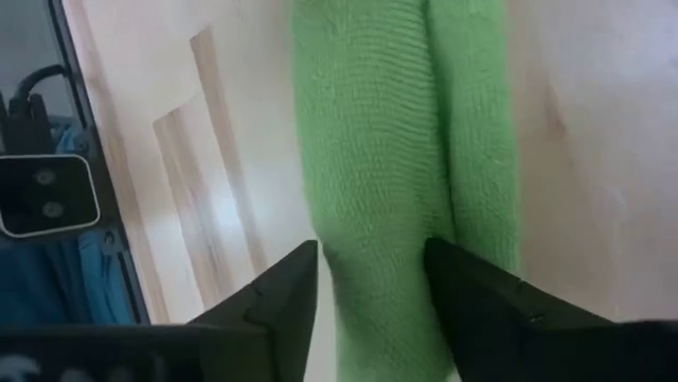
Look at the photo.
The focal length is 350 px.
Pointing the fingers straight at the green cloth near (406, 128) calls for a shift of 8 mm to the right and 38 mm up.
